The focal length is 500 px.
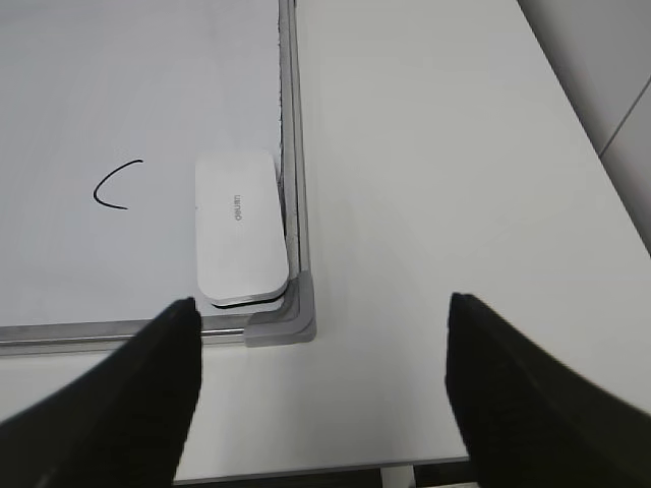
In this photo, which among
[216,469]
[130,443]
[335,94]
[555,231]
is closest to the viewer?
[130,443]

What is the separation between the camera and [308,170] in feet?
1.40

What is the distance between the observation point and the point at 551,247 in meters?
0.39

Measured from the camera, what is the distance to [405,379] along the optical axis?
1.061ft

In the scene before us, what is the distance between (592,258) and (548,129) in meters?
0.14

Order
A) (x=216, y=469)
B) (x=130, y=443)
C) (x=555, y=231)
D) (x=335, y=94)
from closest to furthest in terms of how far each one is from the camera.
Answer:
(x=130, y=443) → (x=216, y=469) → (x=555, y=231) → (x=335, y=94)

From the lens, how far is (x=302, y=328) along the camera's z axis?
0.33 m

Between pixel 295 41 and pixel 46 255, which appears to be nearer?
pixel 46 255

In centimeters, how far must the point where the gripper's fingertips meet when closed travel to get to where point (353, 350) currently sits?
22.2

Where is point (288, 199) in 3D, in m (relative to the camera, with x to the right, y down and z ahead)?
(-0.031, -0.020, 0.394)

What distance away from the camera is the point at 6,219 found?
1.267 ft

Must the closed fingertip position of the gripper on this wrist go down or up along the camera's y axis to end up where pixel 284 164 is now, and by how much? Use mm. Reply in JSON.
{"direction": "up", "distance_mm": 77}

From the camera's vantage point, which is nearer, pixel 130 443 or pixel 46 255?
pixel 130 443

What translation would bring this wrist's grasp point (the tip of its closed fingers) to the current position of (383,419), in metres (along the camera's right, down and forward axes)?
(0.036, 0.094, 0.188)

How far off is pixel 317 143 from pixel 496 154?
0.522 feet

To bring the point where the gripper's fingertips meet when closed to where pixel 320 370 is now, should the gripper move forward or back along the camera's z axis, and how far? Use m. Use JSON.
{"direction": "forward", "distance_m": 0.204}

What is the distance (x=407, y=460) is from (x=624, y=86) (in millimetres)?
369

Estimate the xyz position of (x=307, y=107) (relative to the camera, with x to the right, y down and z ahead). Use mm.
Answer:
(-19, -113, 475)

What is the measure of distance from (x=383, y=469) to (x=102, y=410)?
0.26 m

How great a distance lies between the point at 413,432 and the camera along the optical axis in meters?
0.30

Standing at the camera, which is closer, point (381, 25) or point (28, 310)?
point (28, 310)

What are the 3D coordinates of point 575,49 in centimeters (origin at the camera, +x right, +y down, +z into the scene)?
(25.4, -18.1, 51.7)

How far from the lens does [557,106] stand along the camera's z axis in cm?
48.3

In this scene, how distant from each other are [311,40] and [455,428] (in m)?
0.41

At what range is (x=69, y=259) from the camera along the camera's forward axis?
366mm

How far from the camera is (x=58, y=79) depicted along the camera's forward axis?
1.588ft
